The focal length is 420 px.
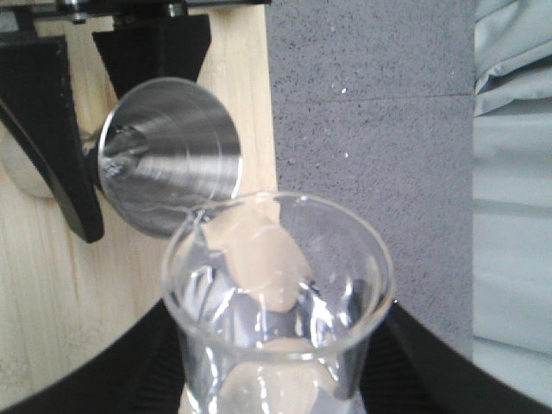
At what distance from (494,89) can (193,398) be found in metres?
0.51

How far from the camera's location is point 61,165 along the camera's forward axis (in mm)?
126

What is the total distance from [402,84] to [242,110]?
0.21 m

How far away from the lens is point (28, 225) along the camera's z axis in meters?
0.22

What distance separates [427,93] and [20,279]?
0.41 metres

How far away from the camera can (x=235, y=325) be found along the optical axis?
0.12m

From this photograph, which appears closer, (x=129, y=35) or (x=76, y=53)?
(x=129, y=35)

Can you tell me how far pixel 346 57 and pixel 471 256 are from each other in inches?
12.89

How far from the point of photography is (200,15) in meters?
0.14

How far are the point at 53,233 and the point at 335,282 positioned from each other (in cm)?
17.4

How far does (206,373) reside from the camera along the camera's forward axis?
0.10 meters

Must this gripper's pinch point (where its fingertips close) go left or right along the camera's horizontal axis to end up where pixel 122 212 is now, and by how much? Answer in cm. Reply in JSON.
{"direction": "left", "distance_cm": 4.3}

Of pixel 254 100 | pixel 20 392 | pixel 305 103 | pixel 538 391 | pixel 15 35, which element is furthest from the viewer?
pixel 538 391

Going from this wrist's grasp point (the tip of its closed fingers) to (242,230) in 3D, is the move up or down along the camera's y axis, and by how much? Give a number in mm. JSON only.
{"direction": "up", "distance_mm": 23}

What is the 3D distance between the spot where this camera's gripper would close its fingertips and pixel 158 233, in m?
0.04

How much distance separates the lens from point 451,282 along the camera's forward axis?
52.5 cm

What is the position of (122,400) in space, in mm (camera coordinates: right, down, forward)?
(-24, 31, 65)

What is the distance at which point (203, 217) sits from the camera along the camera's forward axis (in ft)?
0.35

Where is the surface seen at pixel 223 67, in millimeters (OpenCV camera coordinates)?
(-37, -86, 279)

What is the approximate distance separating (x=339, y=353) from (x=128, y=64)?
0.12 metres

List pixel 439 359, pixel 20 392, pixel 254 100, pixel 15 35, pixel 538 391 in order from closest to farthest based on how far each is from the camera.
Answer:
1. pixel 439 359
2. pixel 15 35
3. pixel 20 392
4. pixel 254 100
5. pixel 538 391

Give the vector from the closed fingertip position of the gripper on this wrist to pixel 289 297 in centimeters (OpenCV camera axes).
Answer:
(0.2, -0.2, 0.9)

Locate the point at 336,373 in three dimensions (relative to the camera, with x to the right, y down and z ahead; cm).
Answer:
(1.6, 4.9, 11.8)

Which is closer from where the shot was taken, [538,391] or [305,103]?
[305,103]

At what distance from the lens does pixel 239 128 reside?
0.954 feet

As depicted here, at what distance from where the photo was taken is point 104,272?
24.4cm
